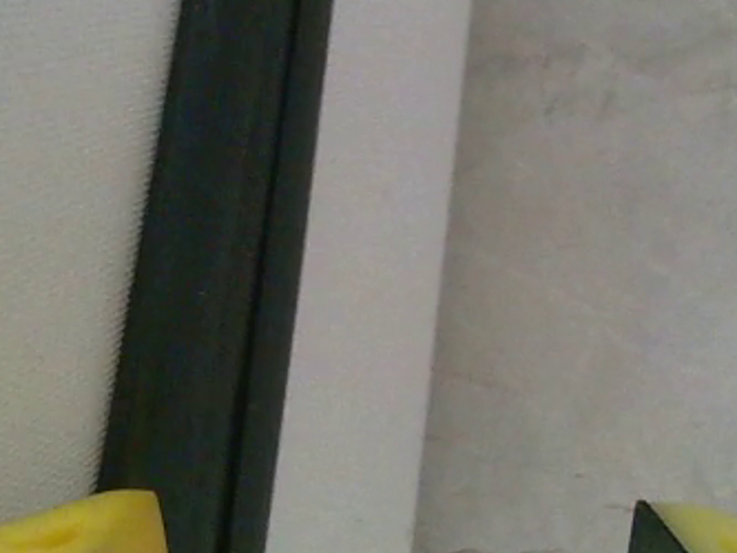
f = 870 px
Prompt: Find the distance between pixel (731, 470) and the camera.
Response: The depth is 18.6 cm.

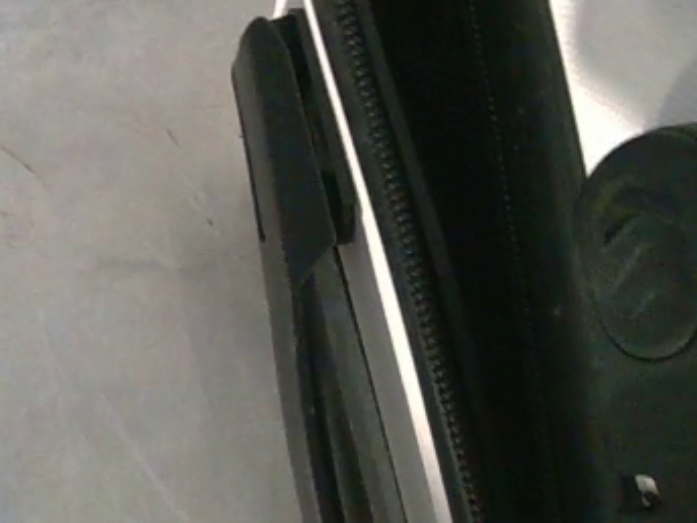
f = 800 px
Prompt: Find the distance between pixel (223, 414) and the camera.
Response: The depth is 21.6 cm.

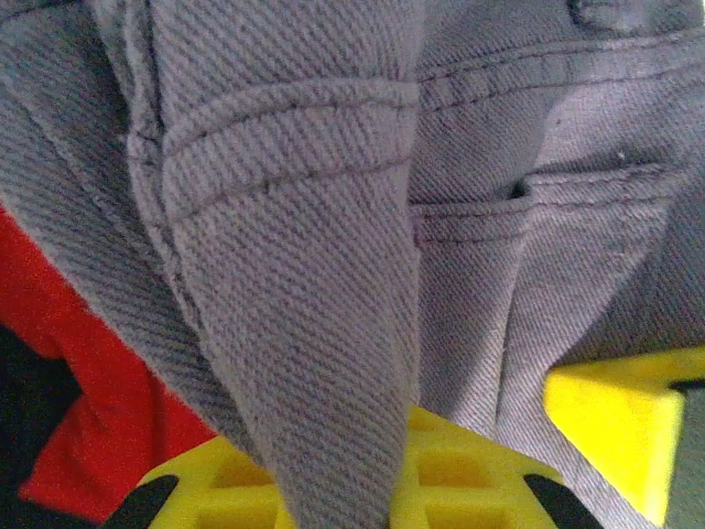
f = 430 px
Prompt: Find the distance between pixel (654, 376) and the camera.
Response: The depth is 10.4 cm.

